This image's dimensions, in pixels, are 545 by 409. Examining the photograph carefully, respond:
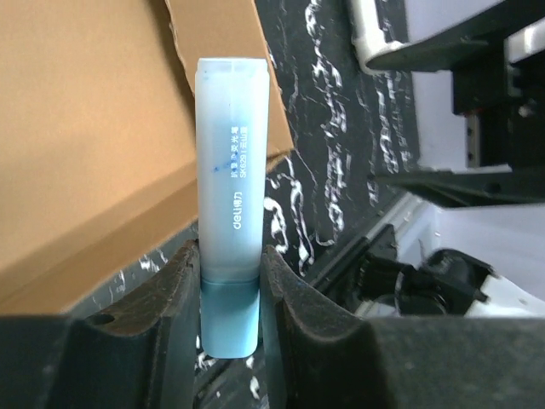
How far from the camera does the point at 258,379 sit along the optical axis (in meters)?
0.400

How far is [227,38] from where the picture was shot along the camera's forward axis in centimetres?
26.2

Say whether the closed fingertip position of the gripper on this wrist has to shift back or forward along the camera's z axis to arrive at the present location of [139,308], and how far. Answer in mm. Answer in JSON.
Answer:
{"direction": "back", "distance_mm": 69}

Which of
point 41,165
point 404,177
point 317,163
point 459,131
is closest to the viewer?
point 41,165

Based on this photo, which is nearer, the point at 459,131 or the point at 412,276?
the point at 412,276

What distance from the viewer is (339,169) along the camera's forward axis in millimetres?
476

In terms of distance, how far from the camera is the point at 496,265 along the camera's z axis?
728 mm

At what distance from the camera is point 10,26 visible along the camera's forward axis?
0.198 meters

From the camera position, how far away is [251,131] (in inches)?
4.51

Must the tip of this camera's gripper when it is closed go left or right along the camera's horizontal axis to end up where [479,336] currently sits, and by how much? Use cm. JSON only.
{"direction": "right", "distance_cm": 3.6}

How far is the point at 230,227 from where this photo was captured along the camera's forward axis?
124mm

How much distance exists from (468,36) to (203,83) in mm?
234

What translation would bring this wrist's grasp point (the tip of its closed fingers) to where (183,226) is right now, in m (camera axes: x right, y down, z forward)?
(-0.040, -0.005, 0.086)

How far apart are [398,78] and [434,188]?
34.8 centimetres

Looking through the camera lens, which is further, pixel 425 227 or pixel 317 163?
pixel 425 227

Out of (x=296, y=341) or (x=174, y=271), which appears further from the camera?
(x=174, y=271)

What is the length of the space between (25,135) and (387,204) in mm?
502

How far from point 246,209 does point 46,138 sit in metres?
0.168

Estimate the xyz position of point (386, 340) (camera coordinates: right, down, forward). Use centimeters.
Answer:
(1.0, 1.2, 3.4)

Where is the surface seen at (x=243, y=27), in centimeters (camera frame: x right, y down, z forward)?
(-2.1, -12.5, 25.9)

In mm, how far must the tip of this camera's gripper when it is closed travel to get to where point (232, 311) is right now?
24

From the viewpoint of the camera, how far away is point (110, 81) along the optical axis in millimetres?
244

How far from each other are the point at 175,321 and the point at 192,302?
26mm

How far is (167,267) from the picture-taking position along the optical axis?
0.368ft

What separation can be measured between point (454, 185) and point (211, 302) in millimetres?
203

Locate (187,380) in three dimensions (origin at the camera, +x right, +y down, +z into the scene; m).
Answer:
(-0.022, 0.047, 0.095)

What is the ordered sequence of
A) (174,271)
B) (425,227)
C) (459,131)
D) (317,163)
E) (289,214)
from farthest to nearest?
(425,227) → (459,131) → (317,163) → (289,214) → (174,271)
